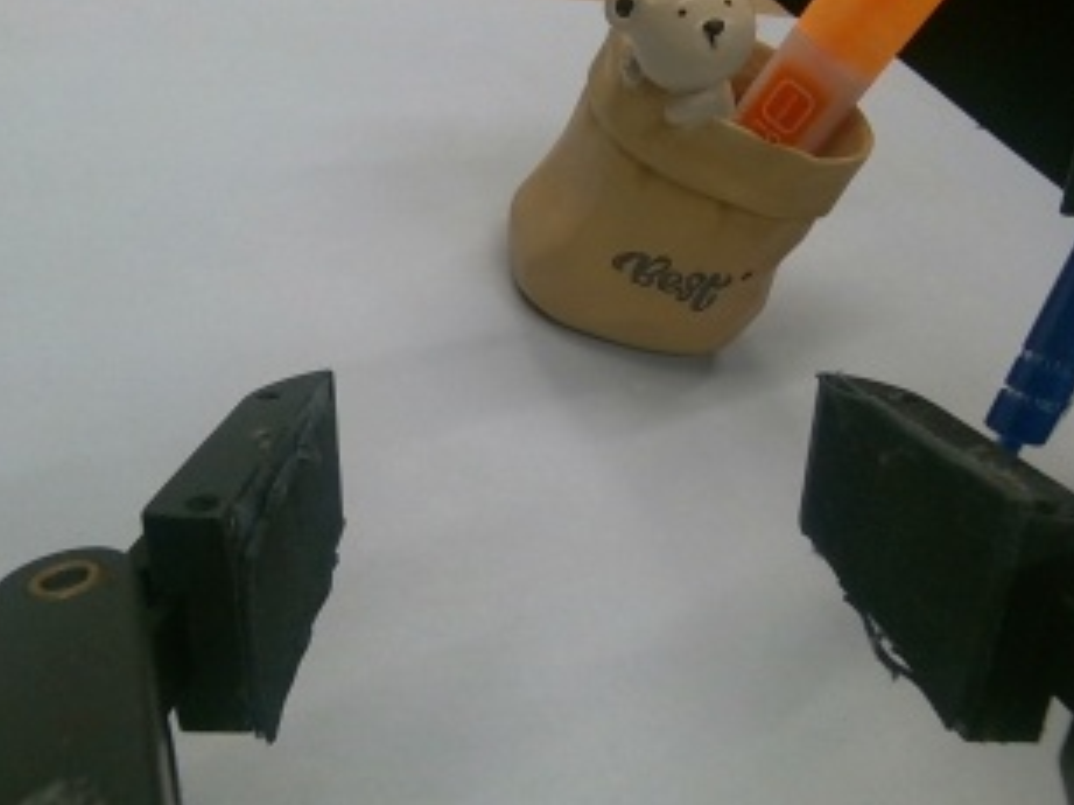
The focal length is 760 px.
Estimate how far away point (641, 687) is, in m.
0.169
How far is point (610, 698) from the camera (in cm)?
16.5
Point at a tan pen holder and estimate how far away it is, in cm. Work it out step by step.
Position in the image: (662, 211)
Endpoints: (564, 132), (778, 258)
Size in the image = sqrt((778 - 564)^2 + (258 - 132)^2) = 248 px
Physical size ≈ 7.0 cm
Depth = focal length * physical size / size in the image = 760 * 7.0 / 248 = 21.5 cm
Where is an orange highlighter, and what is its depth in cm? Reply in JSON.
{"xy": [855, 29], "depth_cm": 19.7}
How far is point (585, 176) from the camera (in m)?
0.207
